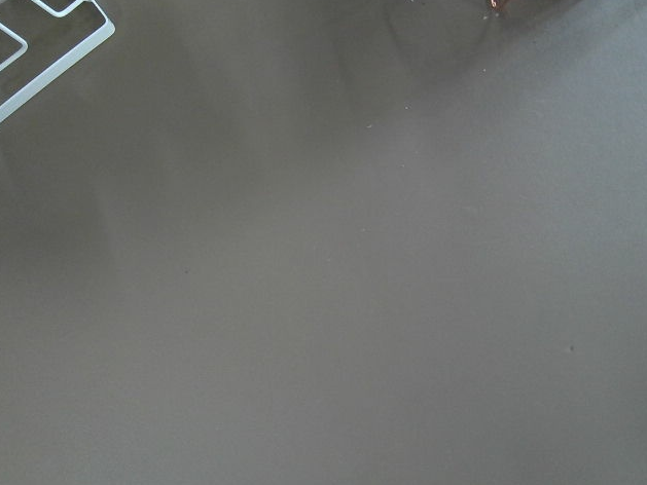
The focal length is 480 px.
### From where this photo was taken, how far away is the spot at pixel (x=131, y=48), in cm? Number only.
35.6

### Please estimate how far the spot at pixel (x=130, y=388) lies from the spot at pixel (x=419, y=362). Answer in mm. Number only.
221

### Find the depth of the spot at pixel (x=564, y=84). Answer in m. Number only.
0.375

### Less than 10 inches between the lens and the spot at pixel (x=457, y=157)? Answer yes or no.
No.

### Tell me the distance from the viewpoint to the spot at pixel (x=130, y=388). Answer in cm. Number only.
36.0

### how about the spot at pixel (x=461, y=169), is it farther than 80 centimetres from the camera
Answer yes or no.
No.

